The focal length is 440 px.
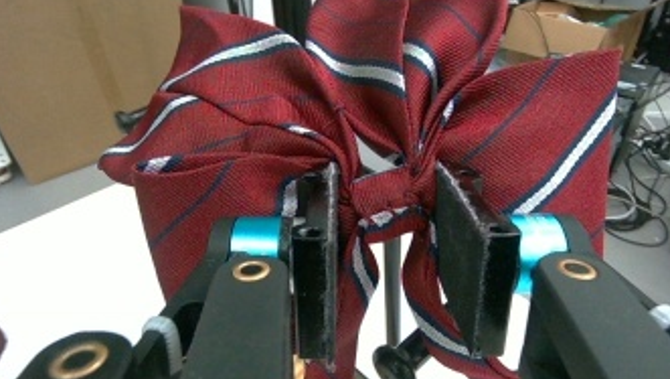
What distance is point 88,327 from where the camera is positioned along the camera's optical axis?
0.34 meters

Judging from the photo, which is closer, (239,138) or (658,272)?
(239,138)

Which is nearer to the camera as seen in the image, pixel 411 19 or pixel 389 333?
pixel 411 19

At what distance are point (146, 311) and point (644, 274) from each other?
129.3 centimetres

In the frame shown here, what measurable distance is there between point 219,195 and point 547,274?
0.233 ft

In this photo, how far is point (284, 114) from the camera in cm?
12.1

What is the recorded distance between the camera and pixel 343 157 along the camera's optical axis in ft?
0.37

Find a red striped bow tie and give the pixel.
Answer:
(377, 94)

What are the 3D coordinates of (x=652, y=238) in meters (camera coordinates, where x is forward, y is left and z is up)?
(1.279, -0.939, -0.143)

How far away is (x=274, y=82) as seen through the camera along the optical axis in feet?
0.41

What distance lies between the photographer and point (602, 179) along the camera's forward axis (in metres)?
0.10

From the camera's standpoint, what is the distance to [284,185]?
10.7 centimetres

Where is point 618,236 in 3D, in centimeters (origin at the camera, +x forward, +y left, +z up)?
(129.2, -84.5, -13.9)

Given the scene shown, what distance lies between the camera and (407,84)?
11.2 centimetres

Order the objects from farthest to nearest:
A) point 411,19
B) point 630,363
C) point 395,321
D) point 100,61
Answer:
point 100,61 > point 395,321 > point 411,19 > point 630,363

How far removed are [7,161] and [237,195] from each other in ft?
6.37

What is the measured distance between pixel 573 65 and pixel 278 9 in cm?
119.7

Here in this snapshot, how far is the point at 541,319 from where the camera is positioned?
7.3cm
